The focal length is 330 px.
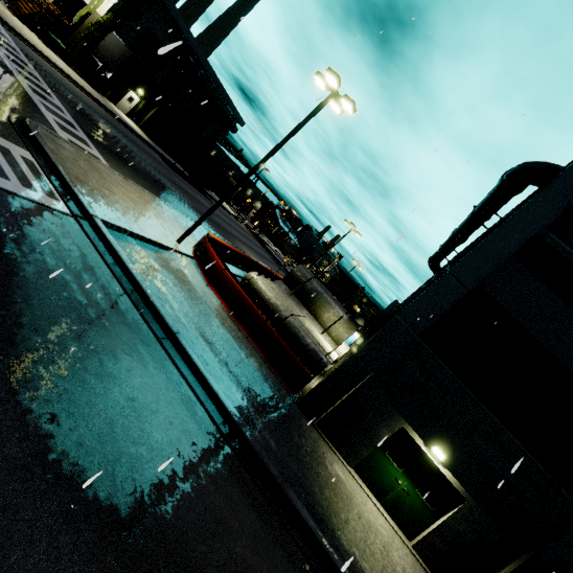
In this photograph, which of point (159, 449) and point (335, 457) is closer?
point (159, 449)

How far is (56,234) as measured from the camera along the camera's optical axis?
815cm

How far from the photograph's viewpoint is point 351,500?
10.8 metres

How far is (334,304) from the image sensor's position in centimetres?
2110

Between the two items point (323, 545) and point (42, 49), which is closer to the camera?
point (323, 545)

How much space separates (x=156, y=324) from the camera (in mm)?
8808

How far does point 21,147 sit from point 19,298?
7.07m

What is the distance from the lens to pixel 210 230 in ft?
83.4

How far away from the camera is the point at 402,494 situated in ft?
40.2

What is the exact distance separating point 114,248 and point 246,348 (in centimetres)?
600

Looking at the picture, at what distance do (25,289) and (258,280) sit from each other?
10.2 m

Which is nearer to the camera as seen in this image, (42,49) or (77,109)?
(77,109)

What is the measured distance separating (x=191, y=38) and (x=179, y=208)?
21542 millimetres

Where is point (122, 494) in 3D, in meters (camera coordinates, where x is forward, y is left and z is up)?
(4.78, 2.31, -2.91)

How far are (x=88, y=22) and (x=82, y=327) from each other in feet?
109

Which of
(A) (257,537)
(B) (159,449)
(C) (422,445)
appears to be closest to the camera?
(B) (159,449)

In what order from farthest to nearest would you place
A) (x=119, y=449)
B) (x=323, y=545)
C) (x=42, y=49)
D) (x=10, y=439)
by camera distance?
(x=42, y=49)
(x=323, y=545)
(x=119, y=449)
(x=10, y=439)

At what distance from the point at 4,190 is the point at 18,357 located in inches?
200

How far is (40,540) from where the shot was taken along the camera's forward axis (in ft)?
12.0

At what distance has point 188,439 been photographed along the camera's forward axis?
6.74 m

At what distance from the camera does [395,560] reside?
10.2m

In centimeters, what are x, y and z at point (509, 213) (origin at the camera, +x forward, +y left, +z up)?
(1946, -1294, 426)

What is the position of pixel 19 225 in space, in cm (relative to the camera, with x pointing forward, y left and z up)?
(720, 585, 135)
